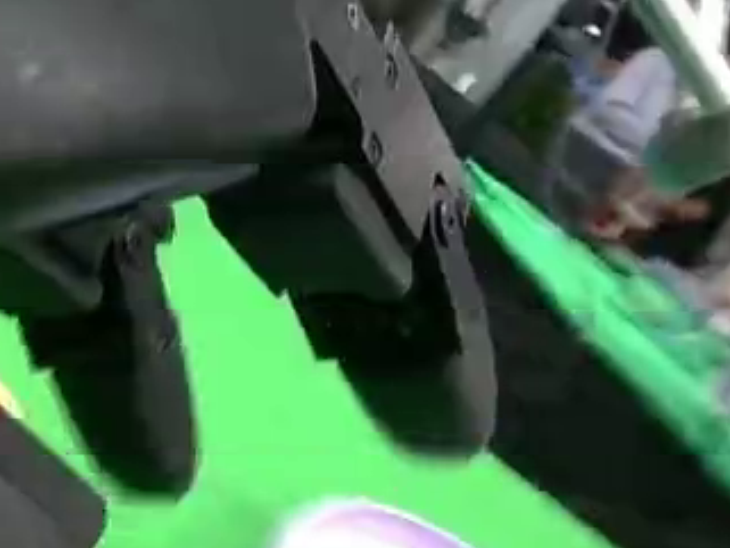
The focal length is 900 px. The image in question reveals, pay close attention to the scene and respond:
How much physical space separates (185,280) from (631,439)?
0.59 metres

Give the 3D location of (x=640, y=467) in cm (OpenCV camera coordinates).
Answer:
(28.8, 20.4, 93.1)

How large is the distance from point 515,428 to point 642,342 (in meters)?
0.16

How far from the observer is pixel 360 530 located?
381mm

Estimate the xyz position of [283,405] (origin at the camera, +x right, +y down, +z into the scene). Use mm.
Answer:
(-43, 70, 467)

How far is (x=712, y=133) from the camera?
1.46 meters

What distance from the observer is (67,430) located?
32.6 cm

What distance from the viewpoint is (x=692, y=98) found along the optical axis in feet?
4.72

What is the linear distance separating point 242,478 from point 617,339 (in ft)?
2.04

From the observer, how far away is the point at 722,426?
920mm

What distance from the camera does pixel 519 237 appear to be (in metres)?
0.95

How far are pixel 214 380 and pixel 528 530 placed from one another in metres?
0.24

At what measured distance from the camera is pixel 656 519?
93.1 cm

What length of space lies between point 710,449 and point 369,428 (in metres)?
0.54

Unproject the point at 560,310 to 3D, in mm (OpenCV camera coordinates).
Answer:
(199, 39, 928)

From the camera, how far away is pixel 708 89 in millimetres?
1395

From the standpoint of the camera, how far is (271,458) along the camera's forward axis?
1.352ft
